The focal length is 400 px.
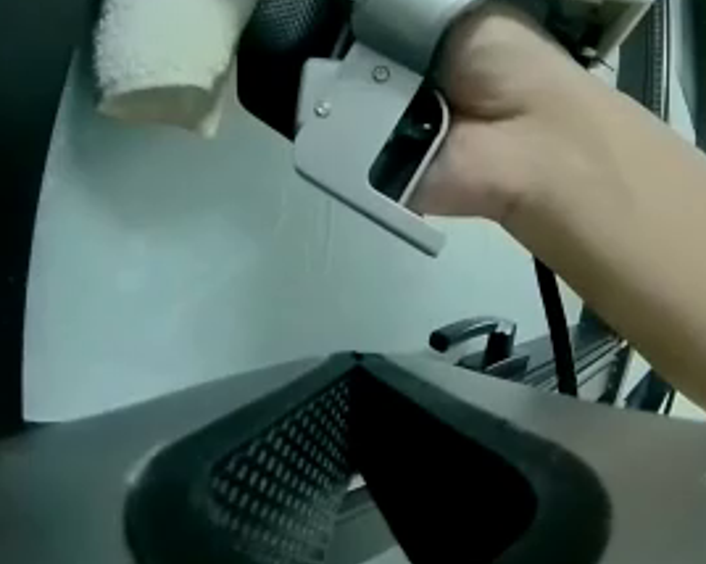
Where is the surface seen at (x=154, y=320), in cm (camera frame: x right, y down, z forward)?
(-11.7, 2.7, 22.8)

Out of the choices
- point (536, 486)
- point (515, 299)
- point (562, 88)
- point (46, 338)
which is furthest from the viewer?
point (515, 299)

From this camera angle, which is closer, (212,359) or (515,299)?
(212,359)

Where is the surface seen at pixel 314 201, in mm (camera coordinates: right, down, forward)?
(-27, -54, 269)

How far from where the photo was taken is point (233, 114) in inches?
8.44

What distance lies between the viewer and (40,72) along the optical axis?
8.7 cm

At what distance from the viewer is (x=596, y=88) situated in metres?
0.114

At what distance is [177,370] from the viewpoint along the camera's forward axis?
0.248 meters

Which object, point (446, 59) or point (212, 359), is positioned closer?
point (446, 59)

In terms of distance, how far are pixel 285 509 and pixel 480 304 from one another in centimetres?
38.4

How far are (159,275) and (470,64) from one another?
19.9 cm

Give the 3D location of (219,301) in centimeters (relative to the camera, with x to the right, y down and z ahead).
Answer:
(-8.3, 1.5, 25.0)

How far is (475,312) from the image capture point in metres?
0.439

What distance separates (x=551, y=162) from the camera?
0.400 feet

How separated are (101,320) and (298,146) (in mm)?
167

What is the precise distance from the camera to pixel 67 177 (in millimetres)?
173

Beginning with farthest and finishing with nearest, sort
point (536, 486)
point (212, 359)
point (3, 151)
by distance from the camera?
1. point (212, 359)
2. point (3, 151)
3. point (536, 486)

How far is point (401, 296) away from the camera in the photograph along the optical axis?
35.2 cm

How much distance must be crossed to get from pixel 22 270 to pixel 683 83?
232.1cm

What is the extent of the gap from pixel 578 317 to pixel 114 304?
2.374ft

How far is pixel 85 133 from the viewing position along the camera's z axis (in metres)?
0.171

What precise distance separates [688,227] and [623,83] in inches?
27.62
